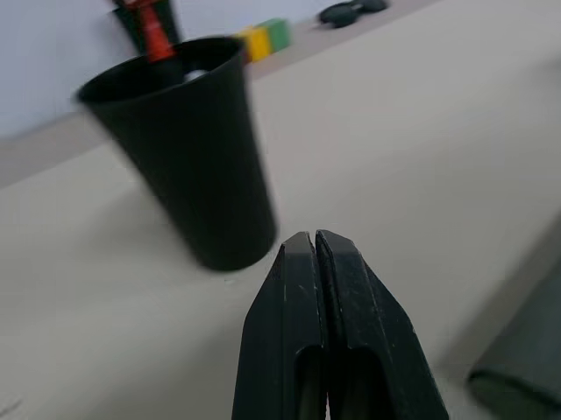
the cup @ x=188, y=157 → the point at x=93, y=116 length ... 4.3 centimetres.
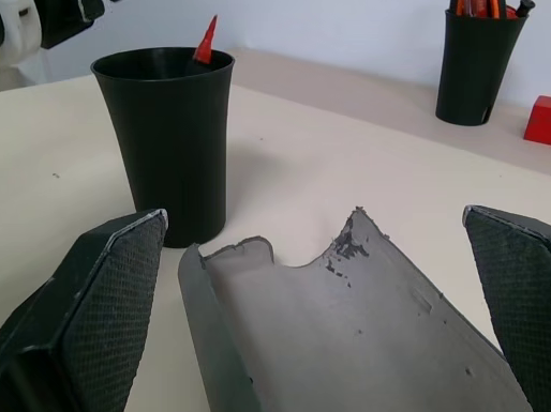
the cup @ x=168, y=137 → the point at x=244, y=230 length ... 9.3 centimetres.
